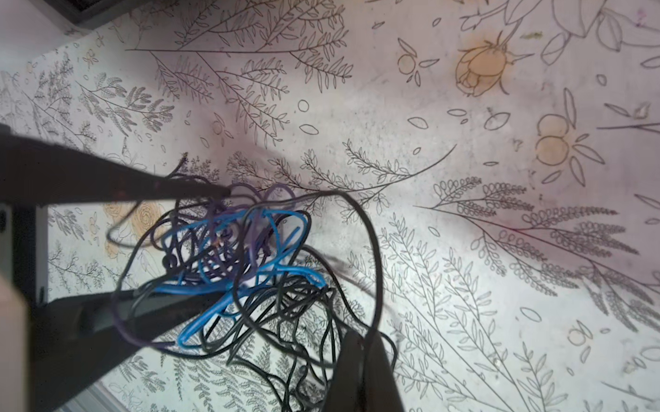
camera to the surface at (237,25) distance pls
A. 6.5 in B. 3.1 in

A

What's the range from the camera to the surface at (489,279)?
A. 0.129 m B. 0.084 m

A

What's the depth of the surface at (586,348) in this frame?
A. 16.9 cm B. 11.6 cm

B

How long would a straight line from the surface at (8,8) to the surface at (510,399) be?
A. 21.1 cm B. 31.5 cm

B

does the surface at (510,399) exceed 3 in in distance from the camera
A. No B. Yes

B

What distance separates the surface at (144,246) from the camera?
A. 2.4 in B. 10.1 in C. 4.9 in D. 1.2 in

B

